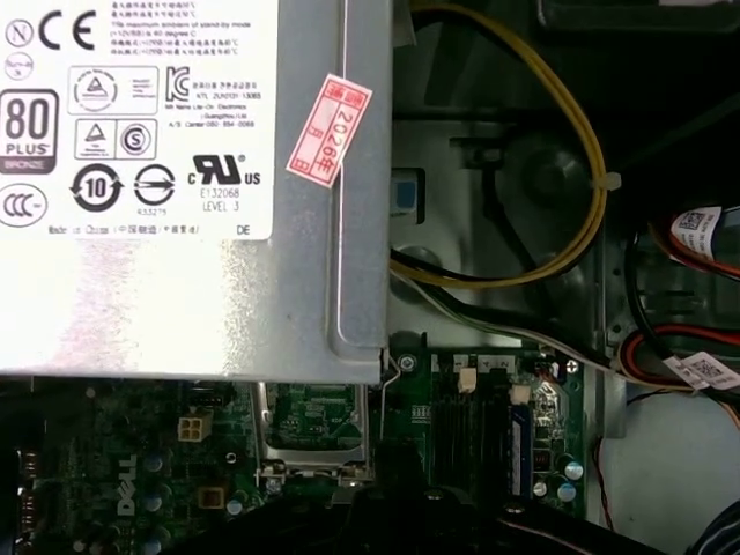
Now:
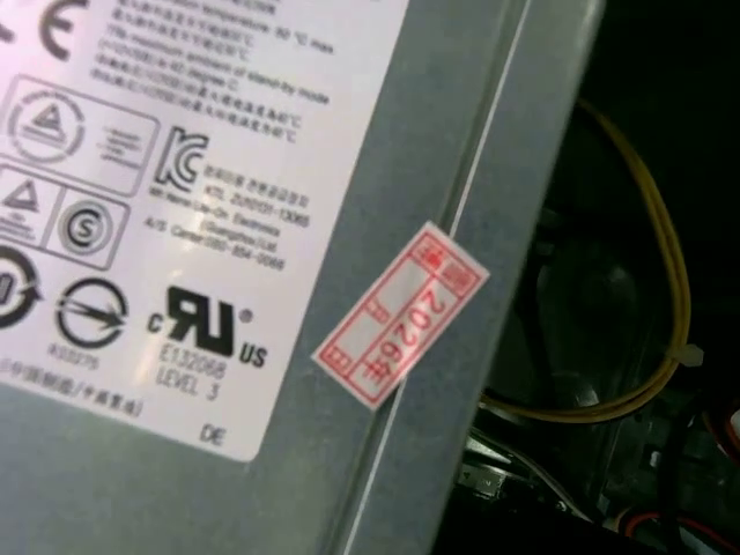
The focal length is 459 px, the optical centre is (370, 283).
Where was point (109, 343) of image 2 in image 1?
[169, 198]
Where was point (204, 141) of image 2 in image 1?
[186, 70]
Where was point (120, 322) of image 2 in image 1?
[172, 184]
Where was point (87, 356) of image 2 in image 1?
[159, 209]
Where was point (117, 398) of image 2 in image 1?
[183, 227]
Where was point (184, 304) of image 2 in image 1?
[204, 163]
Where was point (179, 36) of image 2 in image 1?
[153, 15]
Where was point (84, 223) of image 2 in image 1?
[134, 137]
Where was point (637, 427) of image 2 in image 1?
[617, 280]
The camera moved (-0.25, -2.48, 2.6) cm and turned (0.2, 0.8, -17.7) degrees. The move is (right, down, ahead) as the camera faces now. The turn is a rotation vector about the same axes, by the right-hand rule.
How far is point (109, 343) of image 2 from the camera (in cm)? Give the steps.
In image 1: (169, 198)
Lens distortion: small
Corrected for the turn = (169, 198) rotated by (-0.2, -0.8, 17.7) degrees = (197, 141)
Disparity in y = 141 - 343 = -202 px
Pixels from centre = 141 - 283 = -142 px
Depth = (focal length * move down - pixels from centre * move ahead) / disparity = (459 * (-2.48) - (-142) * 2.6) / (-202) = (-1138.32 - (-369.2)) / (-202) = -769.12 / (-202) = 3.8 cm
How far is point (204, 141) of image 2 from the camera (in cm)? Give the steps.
In image 1: (186, 70)
Lens distortion: small
Corrected for the turn = (186, 70) rotated by (-0.2, -0.8, 17.7) degrees = (253, 24)
Disparity in y = 24 - 141 = -117 px
Pixels from centre = 24 - 283 = -259 px
Depth = (focal length * move down - pixels from centre * move ahead) / disparity = (459 * (-2.48) - (-259) * 2.6) / (-117) = (-1138.32 - (-673.4)) / (-117) = -464.92 / (-117) = 4.0 cm
